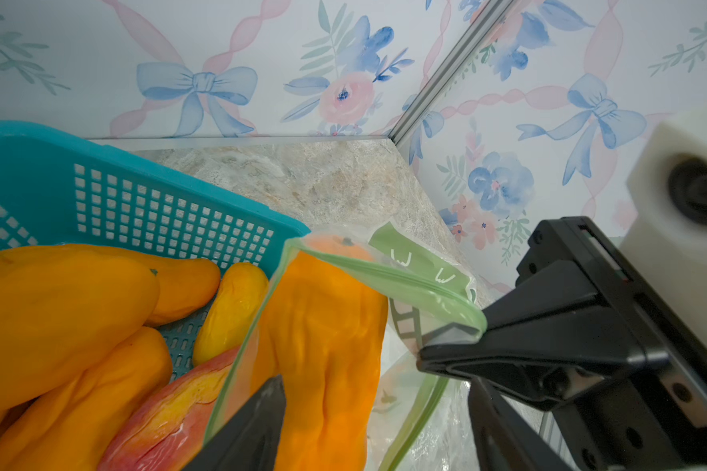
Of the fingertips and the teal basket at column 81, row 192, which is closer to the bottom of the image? The fingertips are closer to the bottom edge than the teal basket at column 81, row 192.
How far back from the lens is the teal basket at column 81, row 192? 238 mm, roughly.
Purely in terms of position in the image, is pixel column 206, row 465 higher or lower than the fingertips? Pixel column 206, row 465 is lower in the image.
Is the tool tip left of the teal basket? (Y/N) N
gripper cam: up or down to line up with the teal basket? Go up to aim at the teal basket.
